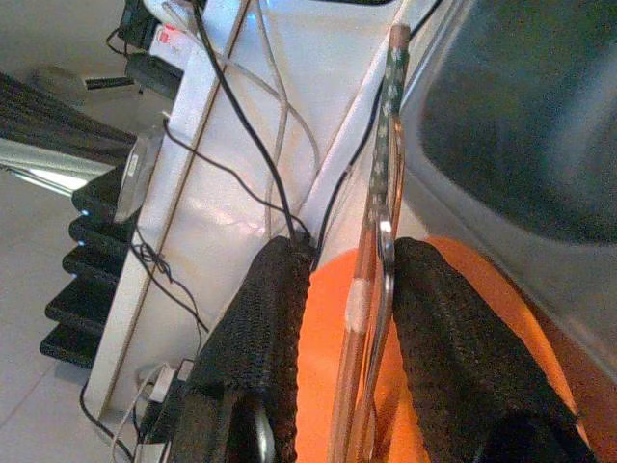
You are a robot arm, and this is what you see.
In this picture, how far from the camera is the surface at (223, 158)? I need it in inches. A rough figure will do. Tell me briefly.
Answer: Measured from the camera, the surface at (223, 158) is 20 in away.
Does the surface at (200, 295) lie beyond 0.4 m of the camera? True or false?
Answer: True
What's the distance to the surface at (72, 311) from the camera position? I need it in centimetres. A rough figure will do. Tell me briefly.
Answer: The camera is separated from the surface at (72, 311) by 66 cm.
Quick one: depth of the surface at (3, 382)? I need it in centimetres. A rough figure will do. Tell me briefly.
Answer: In camera coordinates, the surface at (3, 382) has a depth of 70 cm.
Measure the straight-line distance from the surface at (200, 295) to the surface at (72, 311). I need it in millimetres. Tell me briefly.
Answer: Measured point to point, the surface at (200, 295) and the surface at (72, 311) are 242 mm apart.
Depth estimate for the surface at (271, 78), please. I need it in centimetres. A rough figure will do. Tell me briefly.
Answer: In camera coordinates, the surface at (271, 78) has a depth of 47 cm.
